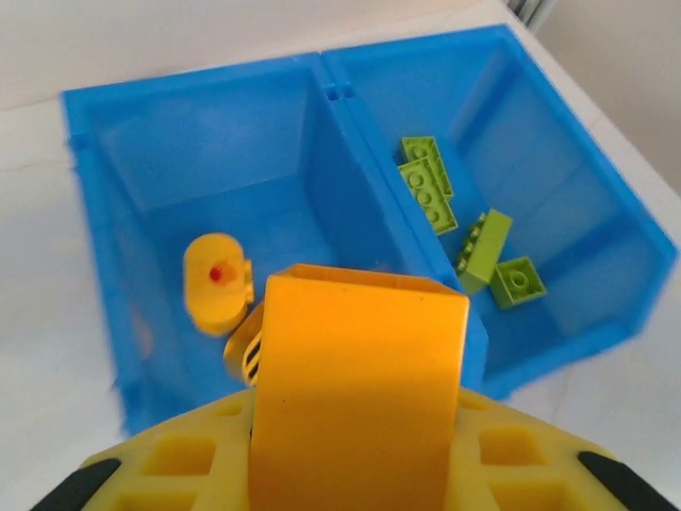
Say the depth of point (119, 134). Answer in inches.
It's about 9.7 inches away.
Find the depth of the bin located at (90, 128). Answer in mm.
Approximately 224 millimeters.
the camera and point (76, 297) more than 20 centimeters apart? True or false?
True.
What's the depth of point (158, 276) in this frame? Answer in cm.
That's 29.4 centimeters.
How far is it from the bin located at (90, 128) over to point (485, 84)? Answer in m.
Around 0.283 meters.
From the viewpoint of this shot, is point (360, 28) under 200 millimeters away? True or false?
False.
